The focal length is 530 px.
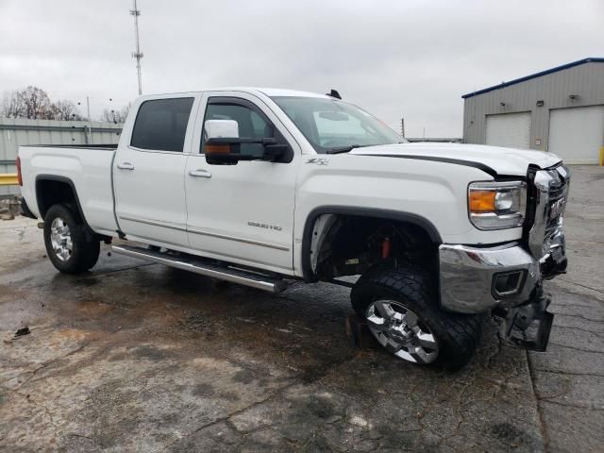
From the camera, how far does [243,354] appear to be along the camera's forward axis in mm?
3938

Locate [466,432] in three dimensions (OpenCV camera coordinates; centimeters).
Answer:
(90, 113, 290)

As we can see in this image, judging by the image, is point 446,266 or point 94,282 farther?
point 94,282

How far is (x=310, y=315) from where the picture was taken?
15.9 ft

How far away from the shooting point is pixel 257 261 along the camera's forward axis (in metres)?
4.29

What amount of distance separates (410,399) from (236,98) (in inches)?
108

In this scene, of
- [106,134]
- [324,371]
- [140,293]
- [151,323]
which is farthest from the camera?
[106,134]

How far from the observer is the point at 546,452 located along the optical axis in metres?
2.71

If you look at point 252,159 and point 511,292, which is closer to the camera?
point 511,292

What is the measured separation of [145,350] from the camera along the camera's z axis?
4004 mm

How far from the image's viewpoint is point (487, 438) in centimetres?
284

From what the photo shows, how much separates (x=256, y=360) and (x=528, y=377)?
1.87 meters

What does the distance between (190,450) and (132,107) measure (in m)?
3.78

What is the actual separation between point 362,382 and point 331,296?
195cm

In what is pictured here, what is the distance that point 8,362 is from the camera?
150 inches

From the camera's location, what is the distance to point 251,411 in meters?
3.10

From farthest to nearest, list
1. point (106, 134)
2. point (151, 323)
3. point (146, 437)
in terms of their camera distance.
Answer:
point (106, 134) → point (151, 323) → point (146, 437)

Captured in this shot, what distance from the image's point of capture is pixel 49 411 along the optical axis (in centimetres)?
311

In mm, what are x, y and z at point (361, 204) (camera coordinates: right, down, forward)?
(398, -147, 3525)

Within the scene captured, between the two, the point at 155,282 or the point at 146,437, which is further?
the point at 155,282

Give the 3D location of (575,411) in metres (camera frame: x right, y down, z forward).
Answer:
(1.59, 1.08, 3.09)

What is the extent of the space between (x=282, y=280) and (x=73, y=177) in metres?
2.98

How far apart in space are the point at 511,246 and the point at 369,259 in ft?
3.89
